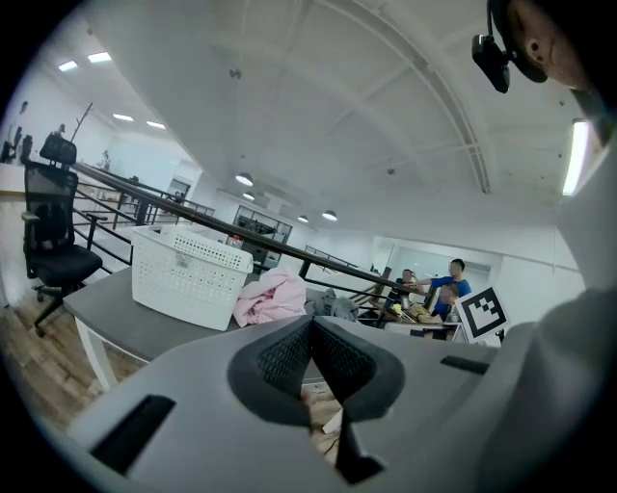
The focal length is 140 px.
the surface at column 410, row 193 depth value: 3.53 m
the surface at column 404, row 201 depth value: 3.69 m
the surface at column 415, row 194 depth value: 3.40 m
the surface at column 446, row 228 depth value: 2.58 m
the surface at column 344, row 195 depth value: 5.18 m
